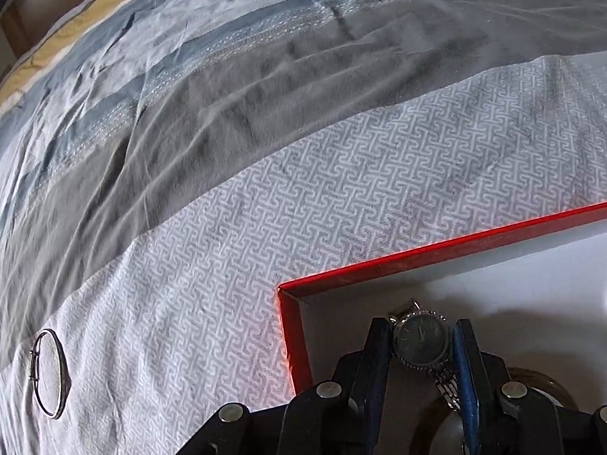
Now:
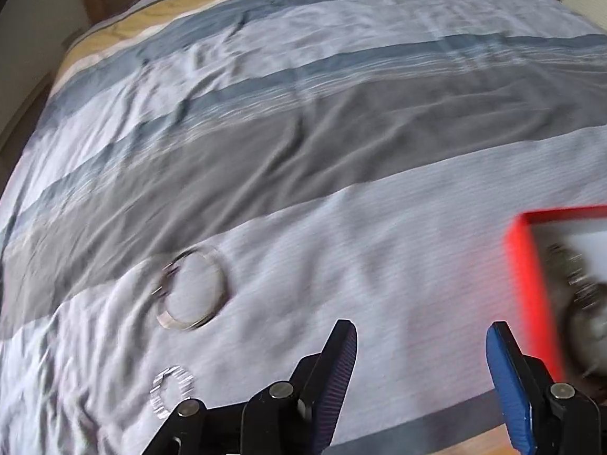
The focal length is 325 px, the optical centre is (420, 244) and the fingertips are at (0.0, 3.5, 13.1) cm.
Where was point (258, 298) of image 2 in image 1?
[83, 391]
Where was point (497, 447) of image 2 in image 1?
out of view
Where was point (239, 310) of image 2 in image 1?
[75, 403]
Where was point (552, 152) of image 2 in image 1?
[426, 116]
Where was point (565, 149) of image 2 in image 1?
[452, 108]
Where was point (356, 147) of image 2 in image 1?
[158, 172]
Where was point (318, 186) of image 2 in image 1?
[114, 241]
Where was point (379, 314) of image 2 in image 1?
[167, 424]
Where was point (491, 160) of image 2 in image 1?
[312, 153]
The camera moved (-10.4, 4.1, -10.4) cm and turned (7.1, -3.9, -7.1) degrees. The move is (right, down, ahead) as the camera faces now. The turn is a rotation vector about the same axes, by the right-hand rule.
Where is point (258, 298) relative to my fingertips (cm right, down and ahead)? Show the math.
Same point in image 1: (83, 391)
Lens distortion: too large to triangulate
Estimated depth ≈ 20.9 cm
Right of the camera ≈ -11.6 cm
Down from the camera ≈ 3.8 cm
From the fingertips = (right, down, depth) − fingertips = (-11.6, 3.8, 20.9) − (0.0, 3.5, 13.1) = (-11.6, 0.3, 7.8) cm
Between the fingers? no
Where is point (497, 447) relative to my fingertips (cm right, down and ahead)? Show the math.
Same point in image 1: out of view, so can't triangulate
Estimated depth ≈ 16.5 cm
Right of the camera ≈ 4.6 cm
Down from the camera ≈ 12.3 cm
From the fingertips = (right, down, depth) − fingertips = (4.6, 12.3, 16.5) − (0.0, 3.5, 13.1) = (4.6, 8.8, 3.4) cm
Between the fingers? no
